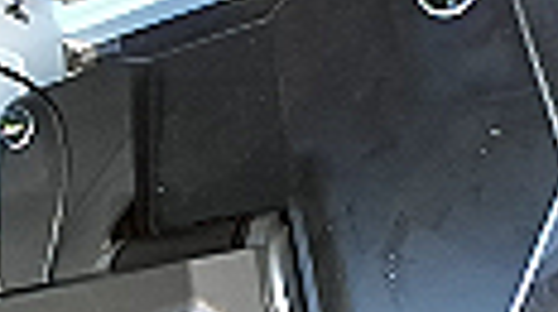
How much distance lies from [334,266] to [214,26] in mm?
577

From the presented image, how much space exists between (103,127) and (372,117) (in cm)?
33.1

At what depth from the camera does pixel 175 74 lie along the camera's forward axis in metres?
0.564

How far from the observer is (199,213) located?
0.480m

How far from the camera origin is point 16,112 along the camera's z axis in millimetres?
560

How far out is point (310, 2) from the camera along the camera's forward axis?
1.569ft

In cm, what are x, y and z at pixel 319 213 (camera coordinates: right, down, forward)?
(4.0, 5.7, 41.3)

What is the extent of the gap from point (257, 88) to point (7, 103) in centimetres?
44.7

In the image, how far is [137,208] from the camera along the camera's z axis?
1.583ft

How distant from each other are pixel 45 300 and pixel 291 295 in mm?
225

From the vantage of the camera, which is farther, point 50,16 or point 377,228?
point 50,16

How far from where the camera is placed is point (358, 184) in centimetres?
41.1

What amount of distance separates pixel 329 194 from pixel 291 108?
10.3 centimetres

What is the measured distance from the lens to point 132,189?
1.600 feet

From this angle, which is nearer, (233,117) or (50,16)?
(233,117)

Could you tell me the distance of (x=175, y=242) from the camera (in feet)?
1.235

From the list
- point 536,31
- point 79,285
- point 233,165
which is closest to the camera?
point 79,285

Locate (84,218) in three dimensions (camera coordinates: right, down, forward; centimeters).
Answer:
(-23.9, 7.6, 49.8)

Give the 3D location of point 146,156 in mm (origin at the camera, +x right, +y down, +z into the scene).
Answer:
(-165, 0, 516)

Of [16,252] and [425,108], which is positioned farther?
[16,252]

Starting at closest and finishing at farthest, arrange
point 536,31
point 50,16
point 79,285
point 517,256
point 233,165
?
point 79,285 → point 517,256 → point 233,165 → point 536,31 → point 50,16

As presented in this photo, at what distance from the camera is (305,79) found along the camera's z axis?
457mm

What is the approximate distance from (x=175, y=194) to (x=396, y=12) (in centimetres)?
31.5
